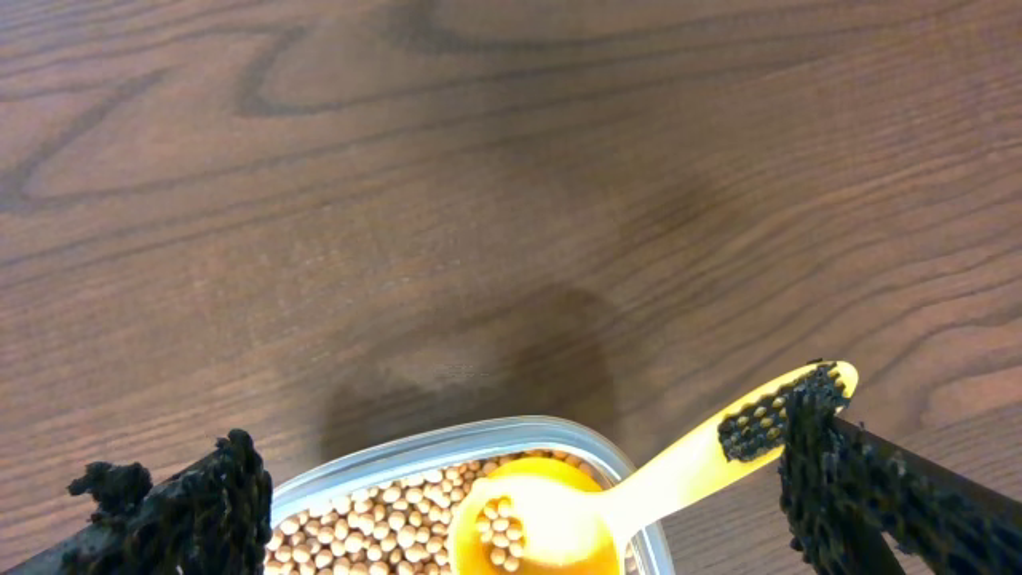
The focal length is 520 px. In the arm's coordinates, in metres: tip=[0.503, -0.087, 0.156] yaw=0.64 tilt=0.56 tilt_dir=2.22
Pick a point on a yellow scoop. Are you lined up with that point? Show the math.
Yellow scoop: at (580, 519)
Spot straight below the gripper: (508, 417)
Gap right in the picture ≈ 0.025 m
Gap up in the picture ≈ -0.035 m
Picture right, in the arm's axes = (cos(yaw), sin(yaw)) = (cos(0.64), sin(0.64)) = (0.802, 0.597)
Picture up, in the arm's axes = (-sin(yaw), cos(yaw)) = (-0.597, 0.802)
Move = gap right · picture right + gap up · picture up = 0.025 · (0.802, 0.597) + (-0.035) · (-0.597, 0.802) = (0.041, -0.013) m
Goal = tip + move = (0.503, -0.087) + (0.041, -0.013) = (0.544, -0.100) m
Length of the move = √(0.041² + (-0.013)²) = 0.043 m
Lined up (within 0.02 m)? 0.043 ≥ 0.02, so no
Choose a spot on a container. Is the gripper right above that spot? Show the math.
Container: at (459, 444)
Spot straight below the gripper: (508, 417)
Gap right in the picture ≈ -0.017 m
Gap up in the picture ≈ -0.010 m
Picture right, in the arm's axes = (cos(yaw), sin(yaw)) = (cos(0.64), sin(0.64)) = (0.802, 0.597)
Picture up, in the arm's axes = (-sin(yaw), cos(yaw)) = (-0.597, 0.802)
Move = gap right · picture right + gap up · picture up = -0.017 · (0.802, 0.597) + (-0.010) · (-0.597, 0.802) = (-0.008, -0.018) m
Goal = tip + move = (0.503, -0.087) + (-0.008, -0.018) = (0.495, -0.105) m
Length of the move = √((-0.008)² + (-0.018)²) = 0.01970 m
Lined up (within 0.02 m)? 0.01970 < 0.02, so yes
